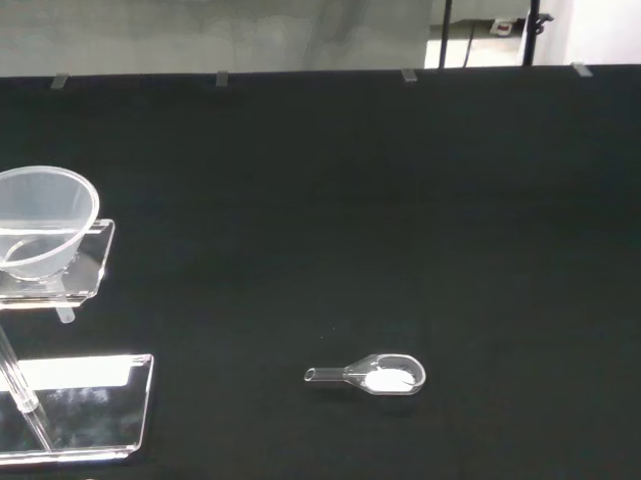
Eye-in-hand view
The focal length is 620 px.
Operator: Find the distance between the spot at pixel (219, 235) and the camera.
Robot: 28.0in
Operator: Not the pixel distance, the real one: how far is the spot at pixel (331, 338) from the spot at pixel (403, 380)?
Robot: 3.2in
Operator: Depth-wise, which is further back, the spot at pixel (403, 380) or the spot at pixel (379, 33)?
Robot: the spot at pixel (379, 33)
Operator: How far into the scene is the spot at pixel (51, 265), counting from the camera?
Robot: 15.5in
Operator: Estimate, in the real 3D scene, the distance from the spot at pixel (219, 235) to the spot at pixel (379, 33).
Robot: 22.4in
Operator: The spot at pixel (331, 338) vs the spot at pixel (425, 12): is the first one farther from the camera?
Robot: nope
